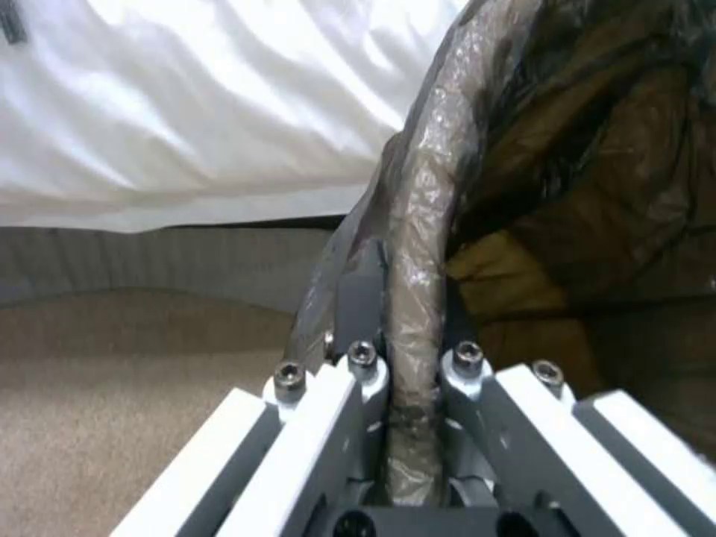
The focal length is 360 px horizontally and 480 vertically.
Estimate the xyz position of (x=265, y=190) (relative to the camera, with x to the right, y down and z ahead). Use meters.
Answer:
(-0.109, -0.072, 0.430)

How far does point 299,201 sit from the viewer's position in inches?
17.49

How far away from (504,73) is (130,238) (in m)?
0.66

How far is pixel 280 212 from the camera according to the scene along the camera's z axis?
448 millimetres

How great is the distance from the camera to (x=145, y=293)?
26.49 inches

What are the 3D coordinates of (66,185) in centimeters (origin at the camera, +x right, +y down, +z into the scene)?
(-31.7, -7.1, 39.0)

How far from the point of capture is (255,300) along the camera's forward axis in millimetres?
649

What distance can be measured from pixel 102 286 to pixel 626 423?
773 mm

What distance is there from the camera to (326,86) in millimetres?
383

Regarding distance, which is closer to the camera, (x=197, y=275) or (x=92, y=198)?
(x=92, y=198)

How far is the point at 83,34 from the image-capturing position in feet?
1.09

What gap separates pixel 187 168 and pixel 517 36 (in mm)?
365

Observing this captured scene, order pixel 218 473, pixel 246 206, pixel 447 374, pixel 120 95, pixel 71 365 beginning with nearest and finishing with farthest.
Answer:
pixel 218 473
pixel 447 374
pixel 120 95
pixel 246 206
pixel 71 365

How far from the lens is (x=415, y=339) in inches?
4.10

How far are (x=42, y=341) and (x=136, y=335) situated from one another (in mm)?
141

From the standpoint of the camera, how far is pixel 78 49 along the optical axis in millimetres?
336

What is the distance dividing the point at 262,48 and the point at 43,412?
51.5 centimetres

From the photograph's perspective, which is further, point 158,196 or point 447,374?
point 158,196

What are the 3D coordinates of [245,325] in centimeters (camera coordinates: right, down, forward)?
(-20.4, 7.4, 66.2)

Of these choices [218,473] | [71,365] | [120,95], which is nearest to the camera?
[218,473]

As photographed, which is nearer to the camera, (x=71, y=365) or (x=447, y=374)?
(x=447, y=374)

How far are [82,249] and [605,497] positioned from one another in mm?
749

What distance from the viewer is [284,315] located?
0.68 metres
